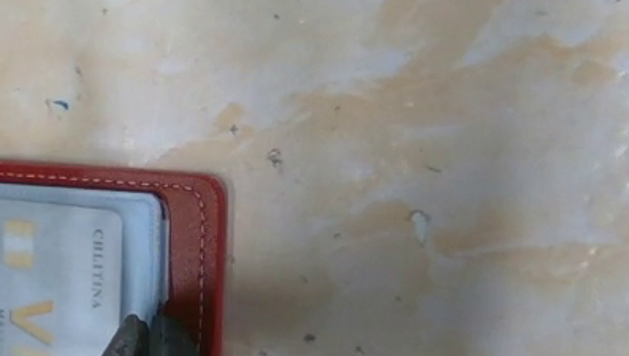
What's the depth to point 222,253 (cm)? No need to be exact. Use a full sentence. The depth of point 222,253 is 14 cm.
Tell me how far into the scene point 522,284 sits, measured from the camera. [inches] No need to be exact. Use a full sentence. In this image, the depth of point 522,284 is roughly 5 in.
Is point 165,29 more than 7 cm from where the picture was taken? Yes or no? yes
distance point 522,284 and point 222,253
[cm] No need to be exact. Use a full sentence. Point 522,284 and point 222,253 sit about 6 cm from each other.
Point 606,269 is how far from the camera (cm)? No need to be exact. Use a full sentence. From the viewpoint of this photo, point 606,269 is 12 cm away.
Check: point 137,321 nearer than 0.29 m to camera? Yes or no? yes
